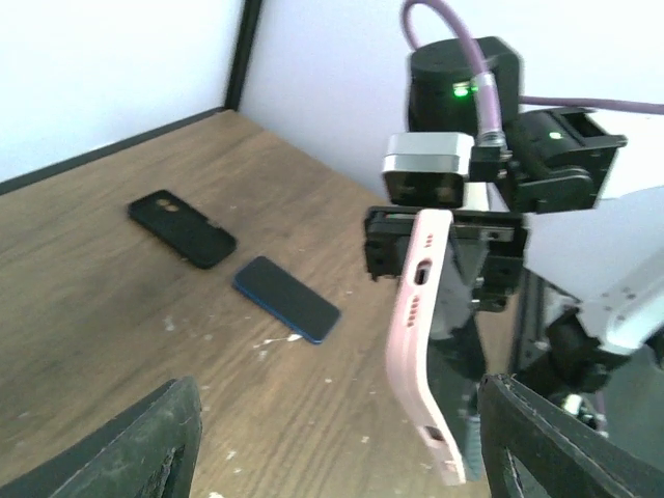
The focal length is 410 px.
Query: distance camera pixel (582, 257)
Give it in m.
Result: 0.790 meters
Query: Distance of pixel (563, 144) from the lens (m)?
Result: 0.287 meters
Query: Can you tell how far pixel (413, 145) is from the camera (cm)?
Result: 20.0 centimeters
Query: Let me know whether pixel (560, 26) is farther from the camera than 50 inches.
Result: no
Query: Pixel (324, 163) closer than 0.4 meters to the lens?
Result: no
